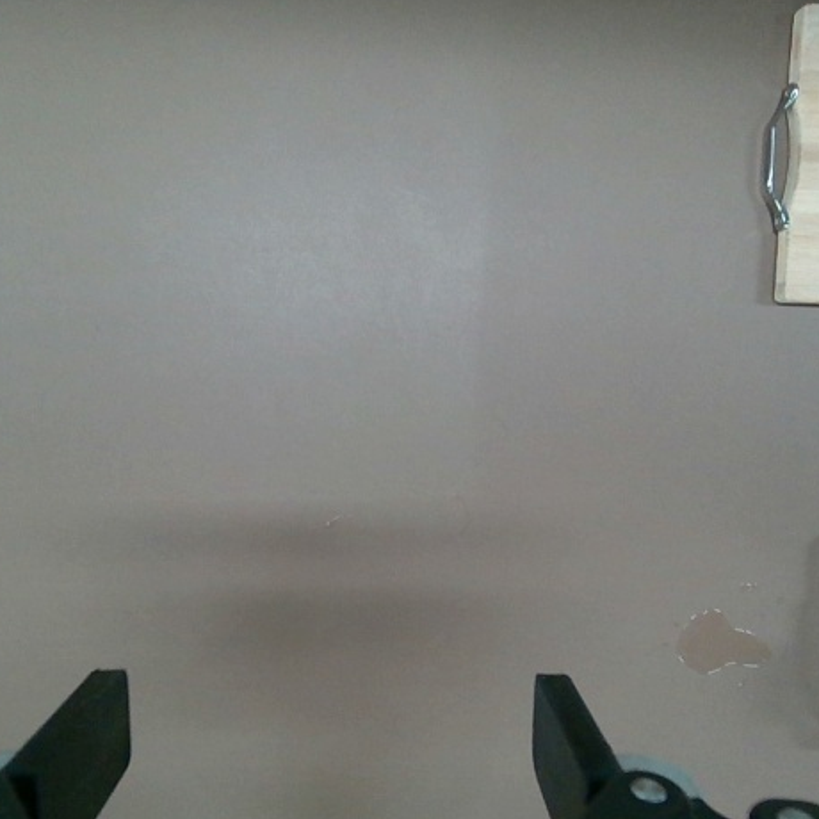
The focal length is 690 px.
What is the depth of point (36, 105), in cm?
55.6
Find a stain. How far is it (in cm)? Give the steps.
Position in the image: (711, 645)
Opposite edges: (705, 674), (736, 628)
Size in the image = √((736 - 705)² + (674 - 628)²) = 55 px
Actual size ≈ 5.0 cm
Distance from the camera = focal length × actual size / size in the image = 690 × 5.0 / 55 = 62.7 cm
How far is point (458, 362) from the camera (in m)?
0.587
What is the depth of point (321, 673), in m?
0.604
